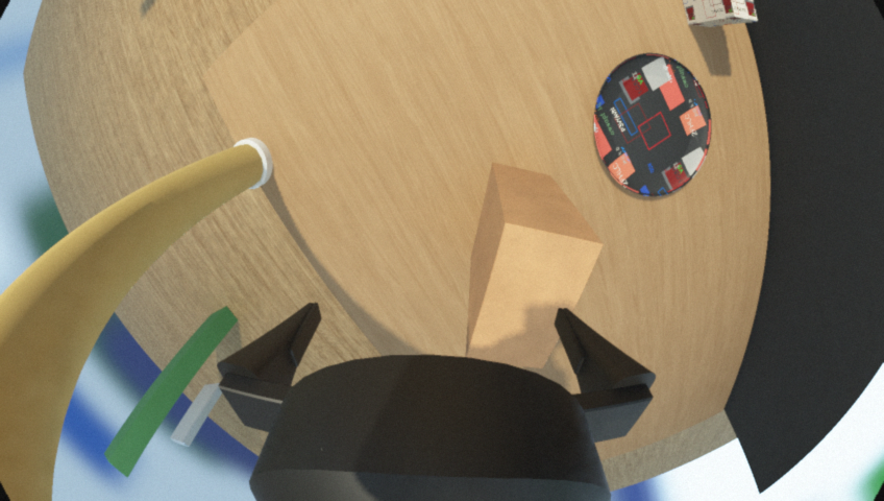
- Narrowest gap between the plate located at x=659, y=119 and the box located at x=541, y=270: 3.2 inches
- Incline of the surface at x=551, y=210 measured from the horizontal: 90°
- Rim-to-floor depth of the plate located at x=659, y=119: 0.6 inches
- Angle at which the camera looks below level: 61°
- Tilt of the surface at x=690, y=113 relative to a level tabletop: 6°
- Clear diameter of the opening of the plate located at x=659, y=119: 8.6 inches
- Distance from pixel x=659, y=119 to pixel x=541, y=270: 13.5 inches
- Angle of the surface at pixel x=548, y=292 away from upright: 90°
